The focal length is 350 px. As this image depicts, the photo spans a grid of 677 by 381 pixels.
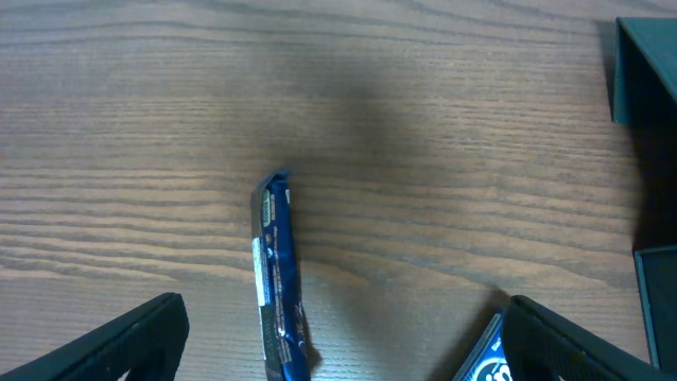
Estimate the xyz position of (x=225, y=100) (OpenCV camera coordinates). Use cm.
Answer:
(-9.0, -7.2, 27.5)

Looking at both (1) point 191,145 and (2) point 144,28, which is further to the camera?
(2) point 144,28

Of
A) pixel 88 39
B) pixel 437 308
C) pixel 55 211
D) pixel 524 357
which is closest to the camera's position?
pixel 524 357

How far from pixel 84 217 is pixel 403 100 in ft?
0.842

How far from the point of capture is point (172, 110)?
27.5 cm

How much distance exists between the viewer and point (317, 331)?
22.8 cm

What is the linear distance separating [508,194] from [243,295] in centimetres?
20.1

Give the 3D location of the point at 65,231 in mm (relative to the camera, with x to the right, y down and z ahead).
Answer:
(-201, 30, 252)

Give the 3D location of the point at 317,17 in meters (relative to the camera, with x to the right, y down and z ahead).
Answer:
(-0.018, -0.147, 0.293)

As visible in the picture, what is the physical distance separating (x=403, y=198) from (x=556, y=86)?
15.4cm

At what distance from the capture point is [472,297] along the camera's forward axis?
9.05 inches

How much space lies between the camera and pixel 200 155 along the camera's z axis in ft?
0.865

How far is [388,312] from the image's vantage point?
229 mm

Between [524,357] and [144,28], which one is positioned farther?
[144,28]

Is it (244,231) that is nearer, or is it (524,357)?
(524,357)

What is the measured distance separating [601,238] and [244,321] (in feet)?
0.830

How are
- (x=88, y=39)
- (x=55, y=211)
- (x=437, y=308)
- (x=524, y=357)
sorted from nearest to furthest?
1. (x=524, y=357)
2. (x=437, y=308)
3. (x=55, y=211)
4. (x=88, y=39)

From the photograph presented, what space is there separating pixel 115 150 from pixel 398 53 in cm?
23.7

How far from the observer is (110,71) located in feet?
0.940

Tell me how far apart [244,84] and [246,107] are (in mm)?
21

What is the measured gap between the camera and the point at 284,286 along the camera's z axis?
0.213m

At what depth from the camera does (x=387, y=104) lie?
0.270m

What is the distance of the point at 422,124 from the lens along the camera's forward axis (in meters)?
0.264
